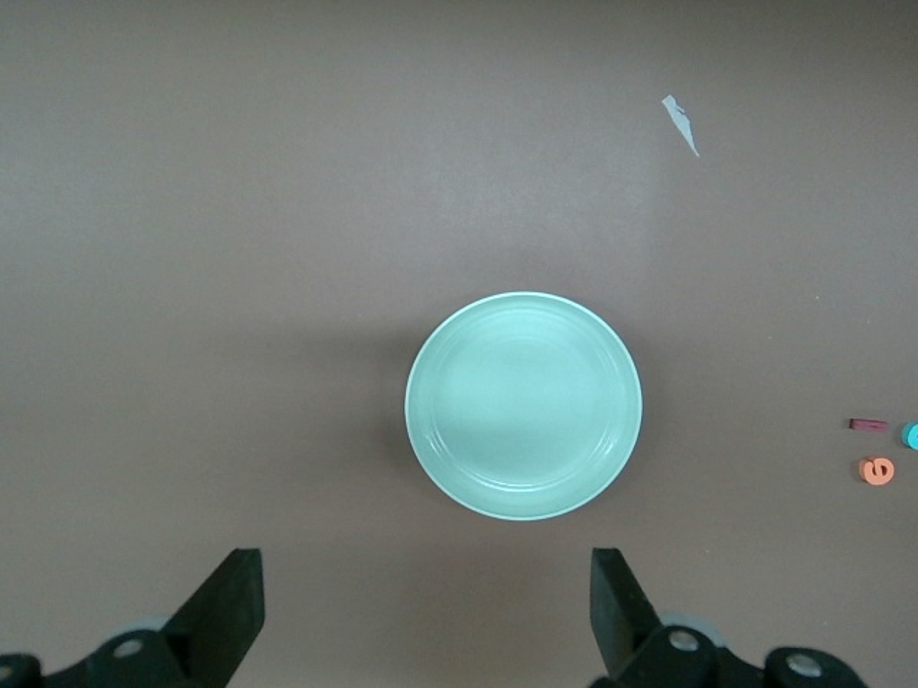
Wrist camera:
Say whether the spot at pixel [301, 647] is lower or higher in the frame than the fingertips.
lower
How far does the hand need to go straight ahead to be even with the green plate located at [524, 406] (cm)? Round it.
32cm
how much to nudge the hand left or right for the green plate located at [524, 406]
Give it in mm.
63mm right
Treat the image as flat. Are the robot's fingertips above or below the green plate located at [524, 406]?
below
